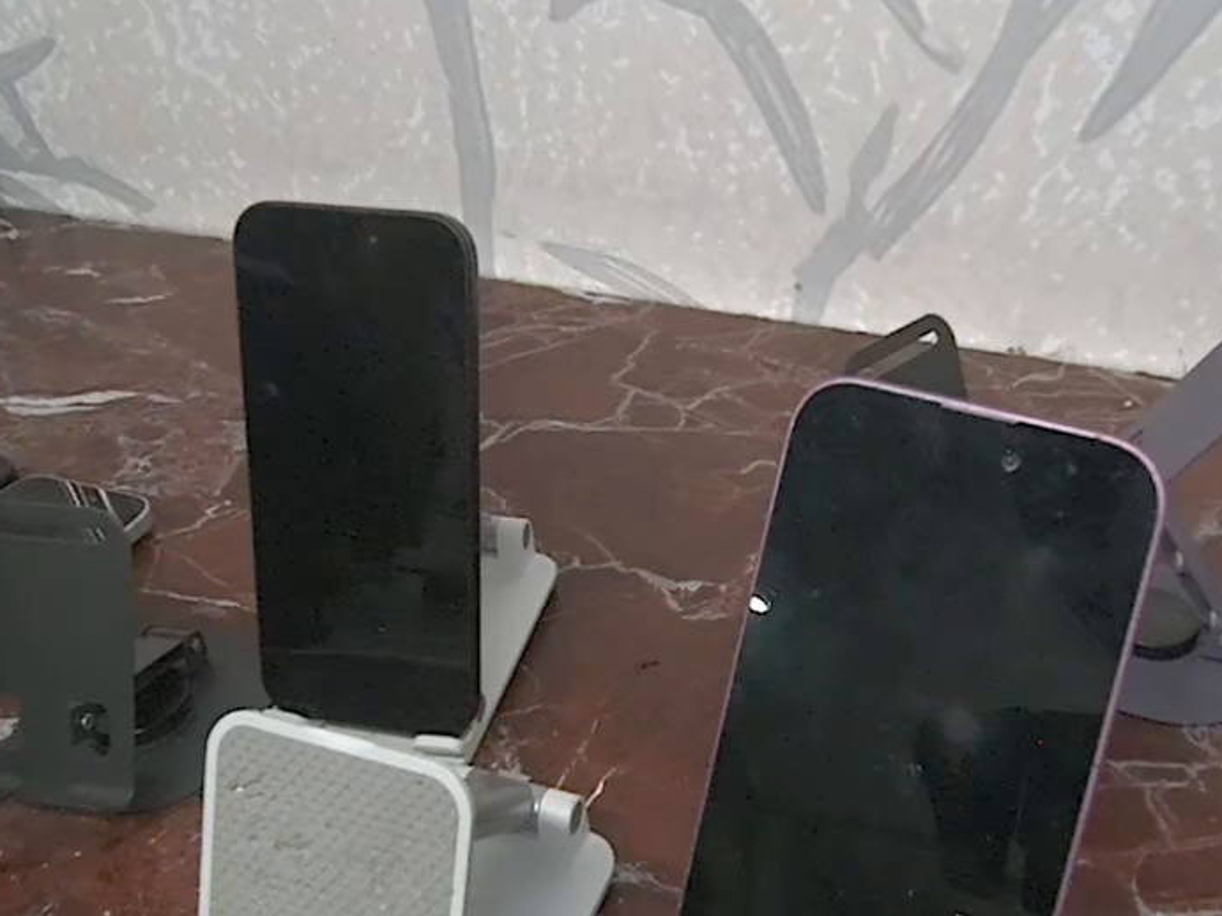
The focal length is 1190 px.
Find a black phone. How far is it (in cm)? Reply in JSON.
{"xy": [964, 531], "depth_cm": 21.9}
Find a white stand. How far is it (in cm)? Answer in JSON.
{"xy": [411, 877], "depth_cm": 24.9}
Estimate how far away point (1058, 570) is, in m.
0.21
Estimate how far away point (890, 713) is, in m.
0.22
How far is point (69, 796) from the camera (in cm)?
36.0
